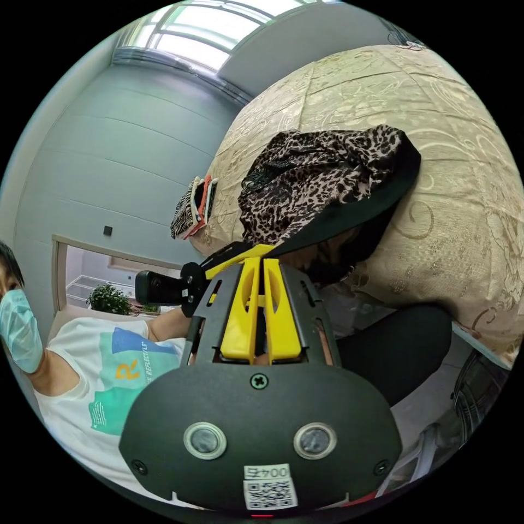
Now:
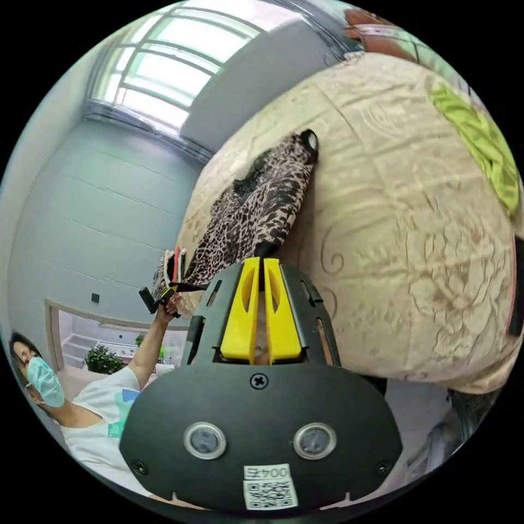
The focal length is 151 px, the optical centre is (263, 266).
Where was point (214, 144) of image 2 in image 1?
[256, 89]
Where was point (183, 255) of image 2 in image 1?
[214, 184]
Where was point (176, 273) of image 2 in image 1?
[204, 201]
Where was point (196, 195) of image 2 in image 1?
[234, 130]
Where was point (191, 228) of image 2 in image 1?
[225, 159]
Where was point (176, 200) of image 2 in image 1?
[207, 138]
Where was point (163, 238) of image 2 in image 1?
[188, 174]
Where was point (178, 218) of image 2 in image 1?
[207, 156]
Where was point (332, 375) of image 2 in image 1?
on the gripper
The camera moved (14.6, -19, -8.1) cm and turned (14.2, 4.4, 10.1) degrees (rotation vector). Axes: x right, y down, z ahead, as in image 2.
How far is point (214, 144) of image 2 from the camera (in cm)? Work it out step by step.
Match in image 1: (256, 89)
Lens distortion: too large to triangulate
Depth ~ 195.9 cm
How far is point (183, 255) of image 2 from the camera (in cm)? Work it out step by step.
Match in image 1: (214, 184)
Lens distortion: too large to triangulate
Depth ~ 121.9 cm
